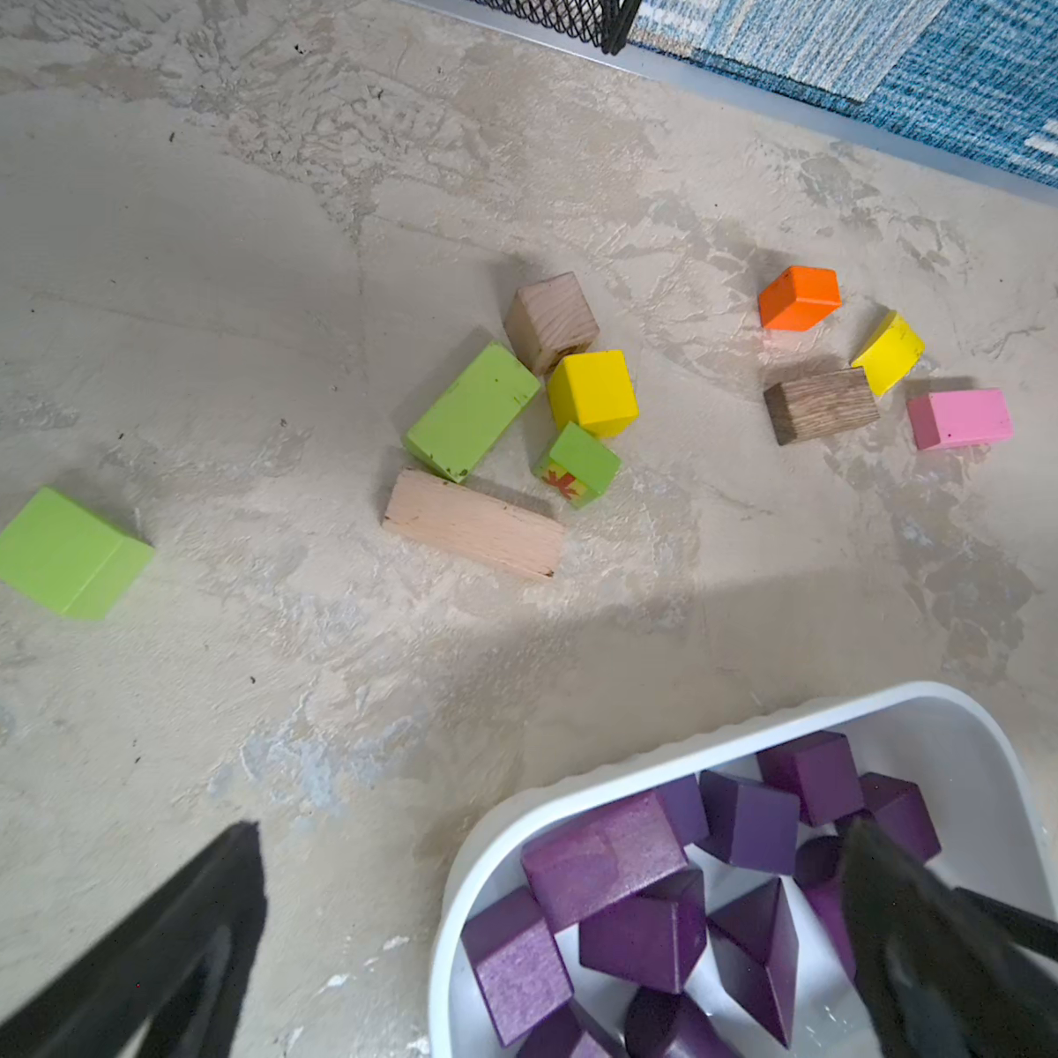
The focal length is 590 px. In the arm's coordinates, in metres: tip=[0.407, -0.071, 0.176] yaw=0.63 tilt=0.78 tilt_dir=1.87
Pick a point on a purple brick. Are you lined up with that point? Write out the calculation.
Purple brick: at (611, 850)
Going straight down, the gripper lands at: (439, 746)
Error right in the image ≈ 0.064 m
Error up in the image ≈ -0.036 m
Image right, in the arm's axes = (cos(yaw), sin(yaw)) = (cos(0.63), sin(0.63)) = (0.808, 0.589)
Image up, in the arm's axes = (-sin(yaw), cos(yaw)) = (-0.589, 0.808)
Move = error right · image right + error up · image up = 0.064 · (0.808, 0.589) + (-0.036) · (-0.589, 0.808) = (0.073, 0.009) m
New position = tip + move = (0.407, -0.071) + (0.073, 0.009) = (0.480, -0.062) m
Length of the move = √(0.073² + 0.009²) = 0.074 m
Lined up (within 0.02 m)? 0.074 ≥ 0.02, so no
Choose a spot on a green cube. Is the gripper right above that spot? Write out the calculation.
Green cube: at (581, 468)
Going straight down, the gripper lands at: (439, 746)
Error right in the image ≈ 0.050 m
Error up in the image ≈ 0.106 m
Image right, in the arm's axes = (cos(yaw), sin(yaw)) = (cos(0.63), sin(0.63)) = (0.808, 0.589)
Image up, in the arm's axes = (-sin(yaw), cos(yaw)) = (-0.589, 0.808)
Move = error right · image right + error up · image up = 0.050 · (0.808, 0.589) + 0.106 · (-0.589, 0.808) = (-0.022, 0.115) m
New position = tip + move = (0.407, -0.071) + (-0.022, 0.115) = (0.385, 0.044) m
Length of the move = √((-0.022)² + 0.115²) = 0.117 m
Lined up (within 0.02 m)? 0.117 ≥ 0.02, so no
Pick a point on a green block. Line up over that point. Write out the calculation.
Green block: at (58, 556)
Going straight down, the gripper lands at: (439, 746)
Error right in the image ≈ -0.128 m
Error up in the image ≈ 0.060 m
Image right, in the arm's axes = (cos(yaw), sin(yaw)) = (cos(0.63), sin(0.63)) = (0.808, 0.589)
Image up, in the arm's axes = (-sin(yaw), cos(yaw)) = (-0.589, 0.808)
Move = error right · image right + error up · image up = -0.128 · (0.808, 0.589) + 0.060 · (-0.589, 0.808) = (-0.139, -0.027) m
New position = tip + move = (0.407, -0.071) + (-0.139, -0.027) = (0.268, -0.098) m
Length of the move = √((-0.139)² + (-0.027)²) = 0.142 m
Lined up to begin with (within 0.02 m)? 0.142 ≥ 0.02, so no
